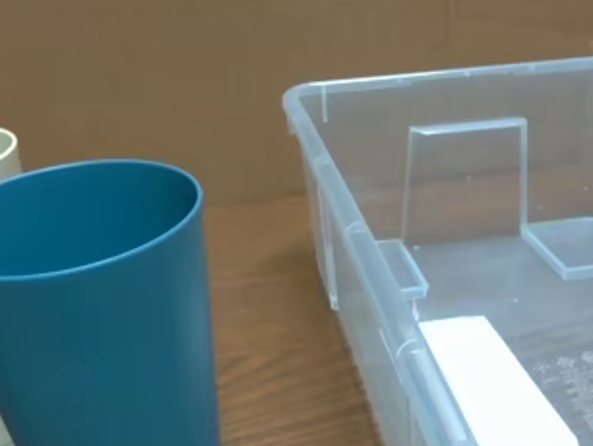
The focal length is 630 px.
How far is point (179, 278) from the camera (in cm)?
19.3
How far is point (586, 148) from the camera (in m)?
0.472
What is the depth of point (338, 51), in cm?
57.0
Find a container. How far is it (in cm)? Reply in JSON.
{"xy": [590, 334], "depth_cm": 39.8}
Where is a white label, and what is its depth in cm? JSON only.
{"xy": [522, 431], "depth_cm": 32.8}
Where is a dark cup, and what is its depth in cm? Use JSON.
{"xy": [57, 223], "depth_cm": 24.8}
